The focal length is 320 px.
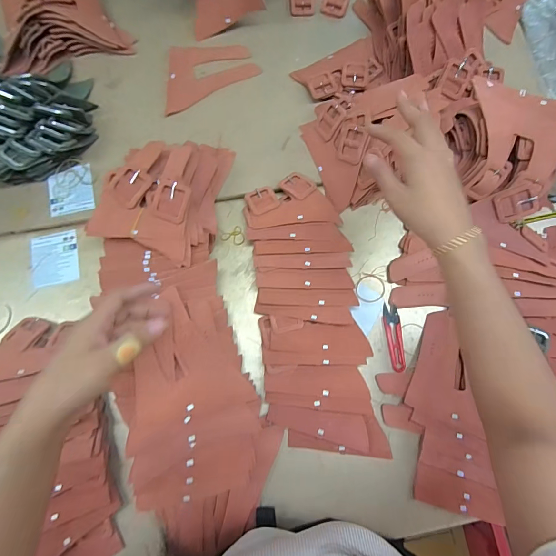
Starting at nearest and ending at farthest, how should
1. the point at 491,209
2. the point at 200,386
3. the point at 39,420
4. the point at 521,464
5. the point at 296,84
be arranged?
the point at 39,420
the point at 521,464
the point at 200,386
the point at 491,209
the point at 296,84

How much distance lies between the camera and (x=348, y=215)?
534 mm

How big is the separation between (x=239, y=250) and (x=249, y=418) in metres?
0.250

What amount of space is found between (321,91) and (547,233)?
0.442 metres

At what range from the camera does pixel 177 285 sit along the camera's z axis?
0.449m

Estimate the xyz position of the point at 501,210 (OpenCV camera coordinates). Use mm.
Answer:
(327, -99, 477)

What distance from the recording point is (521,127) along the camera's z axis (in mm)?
458

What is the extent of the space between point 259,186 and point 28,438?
438 millimetres

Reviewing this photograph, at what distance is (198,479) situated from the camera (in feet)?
1.333

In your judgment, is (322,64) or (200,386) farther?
(322,64)

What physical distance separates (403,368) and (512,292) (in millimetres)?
186

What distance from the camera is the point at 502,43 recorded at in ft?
1.965

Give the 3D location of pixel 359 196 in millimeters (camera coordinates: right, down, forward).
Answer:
(129, -129, 518)

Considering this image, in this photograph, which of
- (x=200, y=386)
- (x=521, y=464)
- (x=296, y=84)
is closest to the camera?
(x=521, y=464)

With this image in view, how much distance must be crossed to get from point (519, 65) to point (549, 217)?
11.77 inches

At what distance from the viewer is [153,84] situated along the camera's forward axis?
1.897 ft

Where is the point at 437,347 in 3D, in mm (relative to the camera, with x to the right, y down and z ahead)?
(234, 102, 477)

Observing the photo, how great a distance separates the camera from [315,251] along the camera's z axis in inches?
19.35

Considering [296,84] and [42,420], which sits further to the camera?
[296,84]

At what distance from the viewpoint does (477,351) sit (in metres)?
0.327

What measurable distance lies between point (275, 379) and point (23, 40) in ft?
2.290

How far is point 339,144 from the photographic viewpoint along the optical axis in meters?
0.508

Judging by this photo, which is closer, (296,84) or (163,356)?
(163,356)
